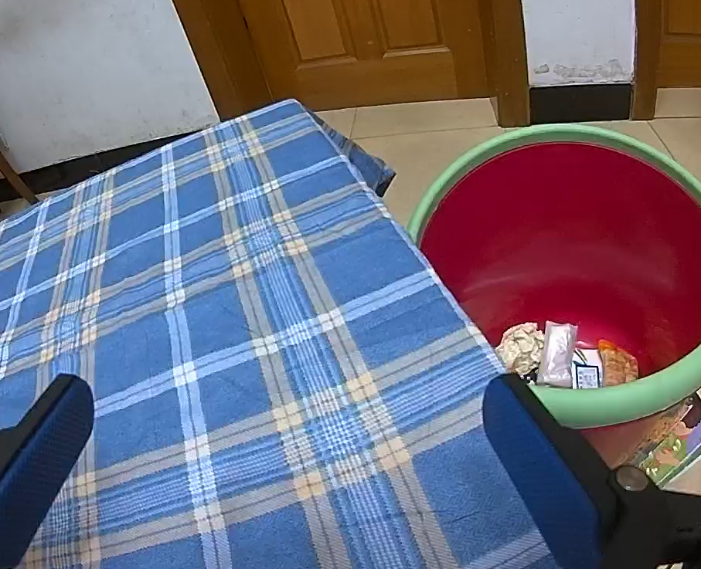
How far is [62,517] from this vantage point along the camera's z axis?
0.190 metres

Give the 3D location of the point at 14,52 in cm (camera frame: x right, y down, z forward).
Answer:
(-121.6, -84.5, 126.0)

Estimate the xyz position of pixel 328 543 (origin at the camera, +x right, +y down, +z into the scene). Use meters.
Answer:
(-0.006, 0.105, 0.172)

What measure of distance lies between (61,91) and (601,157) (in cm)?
174.5

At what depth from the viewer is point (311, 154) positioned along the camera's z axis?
0.384 metres

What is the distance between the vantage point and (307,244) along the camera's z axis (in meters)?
0.302

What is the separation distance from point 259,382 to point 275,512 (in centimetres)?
7.1

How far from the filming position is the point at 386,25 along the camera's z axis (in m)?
1.374

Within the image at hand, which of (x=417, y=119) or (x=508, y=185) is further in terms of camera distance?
(x=417, y=119)

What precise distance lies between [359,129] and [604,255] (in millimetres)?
1233

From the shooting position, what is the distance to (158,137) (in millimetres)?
1538

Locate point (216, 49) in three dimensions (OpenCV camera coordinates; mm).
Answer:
(-391, -709, 1265)

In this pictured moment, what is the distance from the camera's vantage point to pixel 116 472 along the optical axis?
207 mm

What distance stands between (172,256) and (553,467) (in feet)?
0.987

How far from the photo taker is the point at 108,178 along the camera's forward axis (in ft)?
1.435

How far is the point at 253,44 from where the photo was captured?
1.467m

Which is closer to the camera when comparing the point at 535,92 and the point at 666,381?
the point at 666,381

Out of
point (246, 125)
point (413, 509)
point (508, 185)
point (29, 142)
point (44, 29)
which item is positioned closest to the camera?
point (413, 509)

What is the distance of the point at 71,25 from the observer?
47.26 inches

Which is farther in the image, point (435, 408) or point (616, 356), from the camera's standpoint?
point (616, 356)

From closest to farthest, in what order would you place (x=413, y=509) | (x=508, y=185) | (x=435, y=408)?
(x=413, y=509) → (x=435, y=408) → (x=508, y=185)

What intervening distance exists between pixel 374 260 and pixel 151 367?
0.473 feet

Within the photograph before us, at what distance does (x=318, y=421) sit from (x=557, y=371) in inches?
12.69
